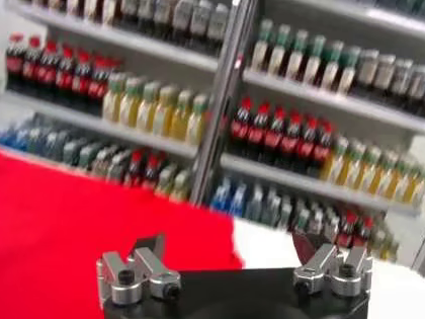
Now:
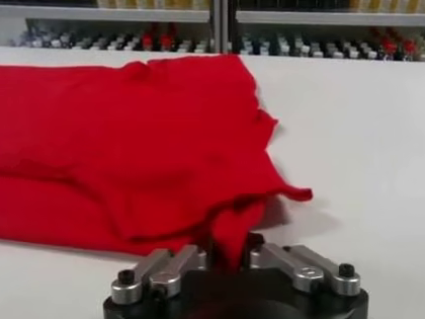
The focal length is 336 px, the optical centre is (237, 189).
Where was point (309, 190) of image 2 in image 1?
hidden
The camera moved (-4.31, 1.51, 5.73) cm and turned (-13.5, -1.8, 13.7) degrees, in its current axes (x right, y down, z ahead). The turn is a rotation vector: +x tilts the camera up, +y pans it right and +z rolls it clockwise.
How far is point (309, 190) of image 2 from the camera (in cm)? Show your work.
Same point in image 1: hidden, so can't triangulate
Depth ≈ 25.9 cm
